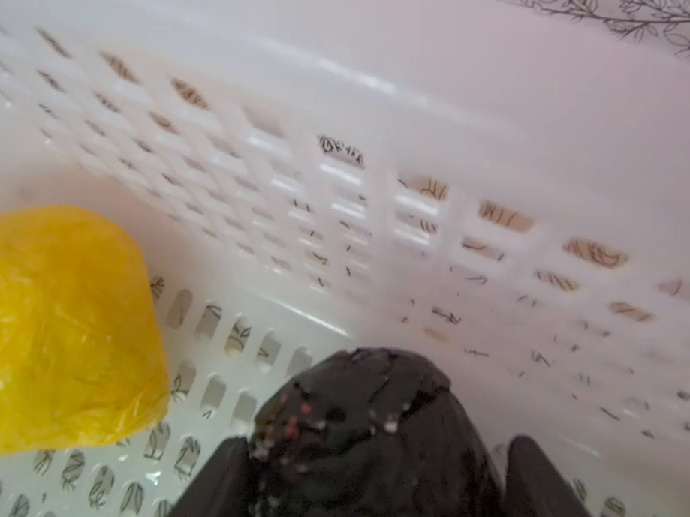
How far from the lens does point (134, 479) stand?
0.496ft

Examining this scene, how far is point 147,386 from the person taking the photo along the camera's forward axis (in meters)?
0.132

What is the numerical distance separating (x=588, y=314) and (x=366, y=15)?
0.054 meters

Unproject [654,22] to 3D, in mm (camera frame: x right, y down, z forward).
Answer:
(95, -68, 141)

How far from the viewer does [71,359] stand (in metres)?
0.113

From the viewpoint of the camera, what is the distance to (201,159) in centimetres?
8.8

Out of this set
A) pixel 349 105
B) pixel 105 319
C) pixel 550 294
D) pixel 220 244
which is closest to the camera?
pixel 349 105

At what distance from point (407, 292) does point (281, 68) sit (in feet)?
0.211

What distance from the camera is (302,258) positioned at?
4.75 inches

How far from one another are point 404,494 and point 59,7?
0.079 meters

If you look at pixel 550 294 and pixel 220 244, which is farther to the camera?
pixel 220 244

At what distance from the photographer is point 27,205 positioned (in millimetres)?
139

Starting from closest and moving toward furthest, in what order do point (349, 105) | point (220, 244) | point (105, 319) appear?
point (349, 105) → point (105, 319) → point (220, 244)

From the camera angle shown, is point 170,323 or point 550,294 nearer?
point 550,294

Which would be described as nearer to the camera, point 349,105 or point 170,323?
point 349,105

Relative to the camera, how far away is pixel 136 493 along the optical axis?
15.2 cm

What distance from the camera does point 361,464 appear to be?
0.084 metres

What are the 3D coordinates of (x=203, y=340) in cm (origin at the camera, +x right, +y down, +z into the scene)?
(-4.0, 2.1, 15.2)

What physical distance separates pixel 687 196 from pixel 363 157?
0.035 m

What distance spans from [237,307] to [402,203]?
0.092 meters

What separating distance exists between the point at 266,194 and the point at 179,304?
0.241 feet

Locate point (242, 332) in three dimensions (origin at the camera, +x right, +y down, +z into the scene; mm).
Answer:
(-29, 19, 150)

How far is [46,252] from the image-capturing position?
0.110m
